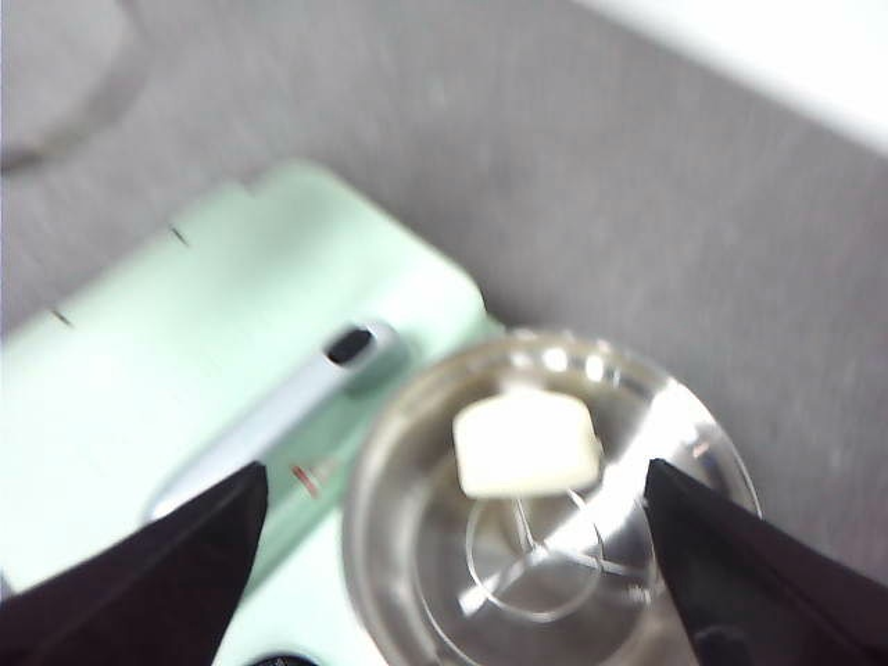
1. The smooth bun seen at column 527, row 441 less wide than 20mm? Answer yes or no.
No.
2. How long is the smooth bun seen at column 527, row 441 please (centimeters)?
Best guess, 6.1cm.
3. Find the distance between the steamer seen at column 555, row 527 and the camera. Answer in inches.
11.0in from the camera.
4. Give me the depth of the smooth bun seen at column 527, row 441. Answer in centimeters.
Somewhere near 25.8cm.
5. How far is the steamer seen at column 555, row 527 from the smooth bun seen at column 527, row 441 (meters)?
Somewhere around 0.050m.
